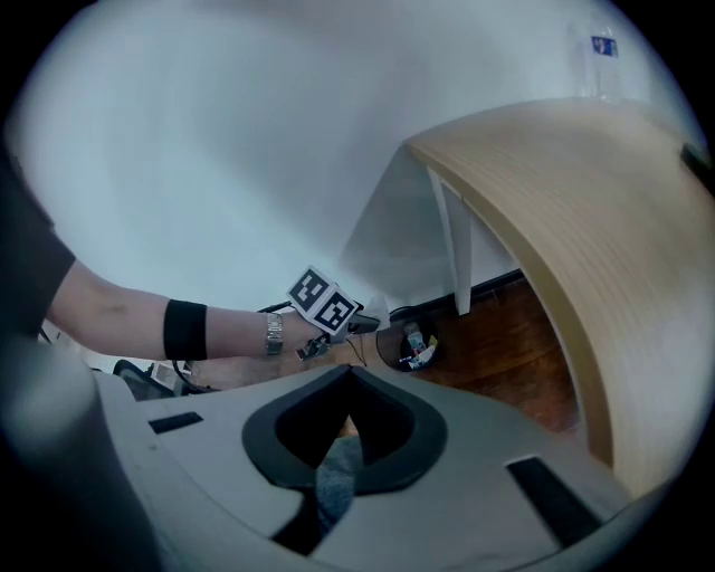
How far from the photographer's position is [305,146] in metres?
0.26

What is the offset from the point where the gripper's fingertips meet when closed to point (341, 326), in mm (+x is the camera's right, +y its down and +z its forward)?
(-17, 17, 167)

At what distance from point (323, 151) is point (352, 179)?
0.264ft

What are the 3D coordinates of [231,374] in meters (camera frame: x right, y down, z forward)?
(-1.068, 0.781, 1.165)

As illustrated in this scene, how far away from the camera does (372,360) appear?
2.757 ft

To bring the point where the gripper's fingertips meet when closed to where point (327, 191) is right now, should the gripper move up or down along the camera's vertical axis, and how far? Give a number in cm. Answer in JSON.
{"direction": "up", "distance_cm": 25.4}

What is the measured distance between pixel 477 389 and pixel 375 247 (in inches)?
27.41

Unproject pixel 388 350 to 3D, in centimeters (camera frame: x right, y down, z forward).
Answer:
(16.0, 32.1, 78.6)

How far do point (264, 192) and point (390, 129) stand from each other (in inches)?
11.44

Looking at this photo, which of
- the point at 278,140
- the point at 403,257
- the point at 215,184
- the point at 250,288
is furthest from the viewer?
the point at 250,288

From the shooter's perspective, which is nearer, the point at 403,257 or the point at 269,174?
the point at 269,174

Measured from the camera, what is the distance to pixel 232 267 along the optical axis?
1.644ft

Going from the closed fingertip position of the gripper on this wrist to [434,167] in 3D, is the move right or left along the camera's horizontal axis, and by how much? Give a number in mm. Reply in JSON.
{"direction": "right", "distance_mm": 108}

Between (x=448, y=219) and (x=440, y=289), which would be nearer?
(x=448, y=219)

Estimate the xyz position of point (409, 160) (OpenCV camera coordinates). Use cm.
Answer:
(10.8, -24.8, 28.4)

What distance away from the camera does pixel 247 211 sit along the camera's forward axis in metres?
0.35

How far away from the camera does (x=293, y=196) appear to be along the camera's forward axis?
0.34 meters

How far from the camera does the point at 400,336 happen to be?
786 millimetres

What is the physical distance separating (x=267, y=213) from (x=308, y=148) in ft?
0.61

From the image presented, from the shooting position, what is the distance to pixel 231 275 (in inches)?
20.99

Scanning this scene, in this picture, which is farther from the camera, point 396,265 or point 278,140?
point 396,265

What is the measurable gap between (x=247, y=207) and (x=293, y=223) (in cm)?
12.0

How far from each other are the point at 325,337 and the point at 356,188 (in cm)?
30.9

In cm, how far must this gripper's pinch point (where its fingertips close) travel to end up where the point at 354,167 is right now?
34.4

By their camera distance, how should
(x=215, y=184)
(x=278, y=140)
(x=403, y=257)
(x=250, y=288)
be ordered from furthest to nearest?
(x=250, y=288), (x=403, y=257), (x=215, y=184), (x=278, y=140)

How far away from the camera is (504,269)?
1.965 feet

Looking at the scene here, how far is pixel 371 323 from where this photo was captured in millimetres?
352
